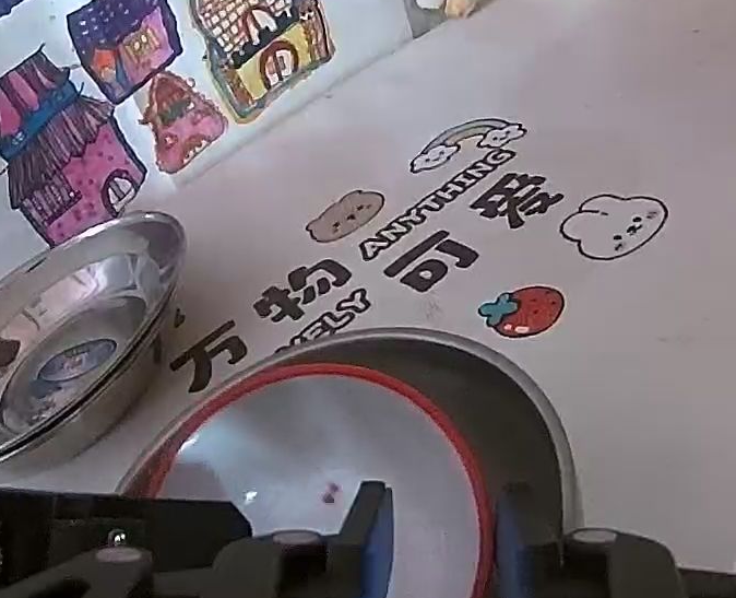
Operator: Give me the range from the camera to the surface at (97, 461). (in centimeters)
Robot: 31.3 cm
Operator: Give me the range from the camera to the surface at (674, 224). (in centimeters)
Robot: 28.8 cm
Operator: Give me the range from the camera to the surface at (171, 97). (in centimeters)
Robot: 46.2 cm
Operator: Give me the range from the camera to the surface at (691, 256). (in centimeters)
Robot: 27.2 cm
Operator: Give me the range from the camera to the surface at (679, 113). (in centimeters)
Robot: 34.5 cm
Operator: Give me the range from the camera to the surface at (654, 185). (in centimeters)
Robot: 31.2 cm
